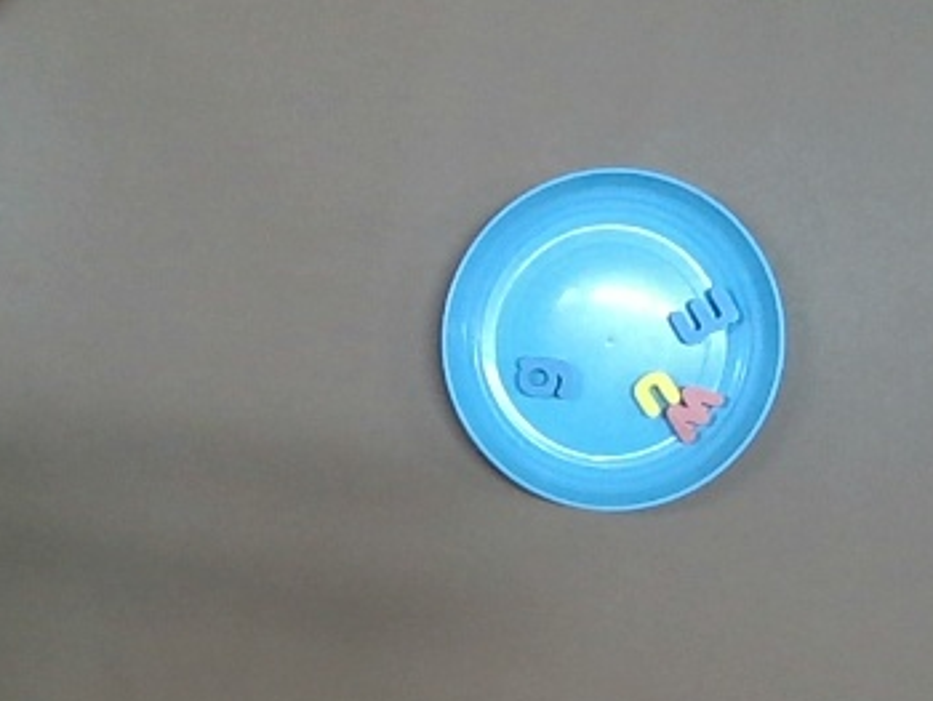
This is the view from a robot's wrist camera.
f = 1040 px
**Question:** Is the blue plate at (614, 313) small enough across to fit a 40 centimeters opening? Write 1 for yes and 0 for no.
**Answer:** 1

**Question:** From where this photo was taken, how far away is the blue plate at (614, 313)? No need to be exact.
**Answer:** Its depth is about 61 centimeters.

